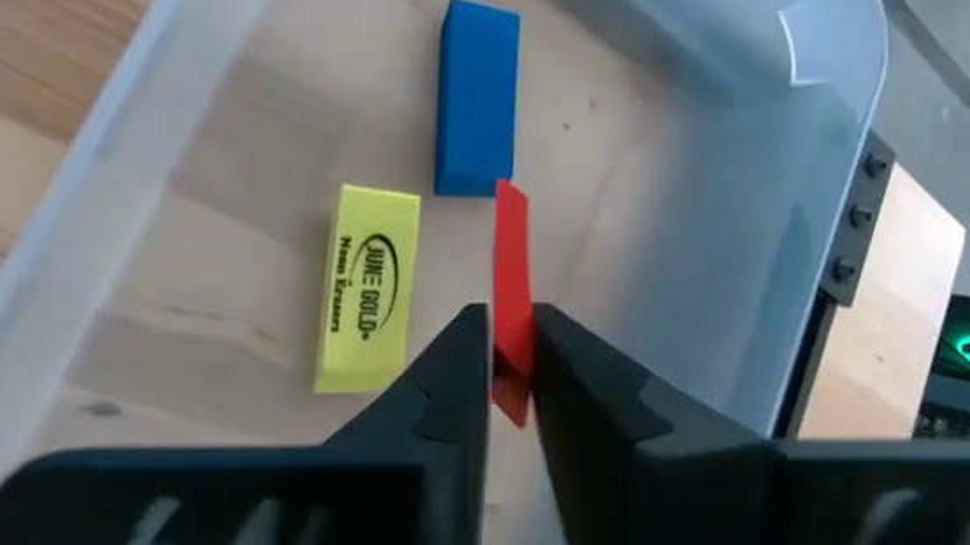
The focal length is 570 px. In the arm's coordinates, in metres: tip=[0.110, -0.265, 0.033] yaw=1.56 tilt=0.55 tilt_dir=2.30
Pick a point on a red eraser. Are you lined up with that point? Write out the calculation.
Red eraser: at (510, 292)
Going straight down, the gripper lands at: (428, 299)
Offset right in the picture ≈ -0.006 m, ignoring height (the point only appears right of the landing spot because of the viewpoint)
Offset up in the picture ≈ 0.008 m
Picture right, in the arm's axes = (cos(yaw), sin(yaw)) = (cos(1.56), sin(1.56)) = (0.011, 1.000)
Picture up, in the arm's axes = (-sin(yaw), cos(yaw)) = (-1.000, 0.011)
Move = offset right × picture right + offset up × picture up = -0.006 × (0.011, 1.000) + 0.008 × (-1.000, 0.011) = (-0.008, -0.006) m
New position = tip + move = (0.110, -0.265) + (-0.008, -0.006) = (0.102, -0.271) m
Length of the move = √((-0.008)² + (-0.006)²) = 0.010 m
Lined up (within 0.02 m)? 0.010 < 0.02, so yes
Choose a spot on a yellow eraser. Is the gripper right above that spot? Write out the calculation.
Yellow eraser: at (366, 285)
Going straight down, the gripper lands at: (428, 299)
Offset right in the picture ≈ -0.019 m
Offset up in the picture ≈ 0.005 m
Picture right, in the arm's axes = (cos(yaw), sin(yaw)) = (cos(1.56), sin(1.56)) = (0.011, 1.000)
Picture up, in the arm's axes = (-sin(yaw), cos(yaw)) = (-1.000, 0.011)
Move = offset right × picture right + offset up × picture up = -0.019 × (0.011, 1.000) + 0.005 × (-1.000, 0.011) = (-0.005, -0.019) m
New position = tip + move = (0.110, -0.265) + (-0.005, -0.019) = (0.105, -0.284) m
Length of the move = √((-0.005)² + (-0.019)²) = 0.01965 m
Lined up (within 0.02 m)? 0.01965 < 0.02, so yes
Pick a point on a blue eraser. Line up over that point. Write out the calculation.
Blue eraser: at (477, 97)
Going straight down, the gripper lands at: (428, 299)
Offset right in the picture ≈ 0.009 m
Offset up in the picture ≈ 0.052 m
Picture right, in the arm's axes = (cos(yaw), sin(yaw)) = (cos(1.56), sin(1.56)) = (0.011, 1.000)
Picture up, in the arm's axes = (-sin(yaw), cos(yaw)) = (-1.000, 0.011)
Move = offset right × picture right + offset up × picture up = 0.009 × (0.011, 1.000) + 0.052 × (-1.000, 0.011) = (-0.052, 0.010) m
New position = tip + move = (0.110, -0.265) + (-0.052, 0.010) = (0.058, -0.255) m
Length of the move = √((-0.052)² + 0.010²) = 0.053 m
Lined up before moving (within 0.02 m)? 0.053 ≥ 0.02, so no
